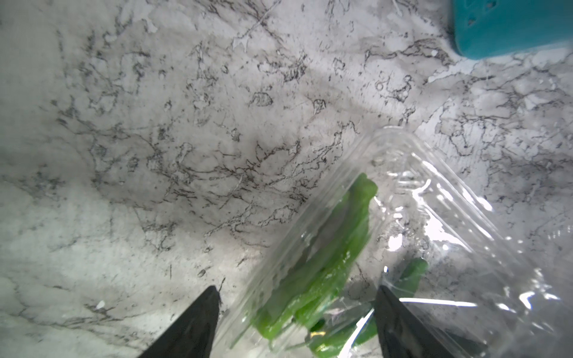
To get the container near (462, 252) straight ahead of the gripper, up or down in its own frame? down
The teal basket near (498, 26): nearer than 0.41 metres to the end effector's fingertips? Yes
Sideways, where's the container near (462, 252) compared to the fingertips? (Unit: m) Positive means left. -0.143
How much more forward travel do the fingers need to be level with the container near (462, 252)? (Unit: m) 0.061
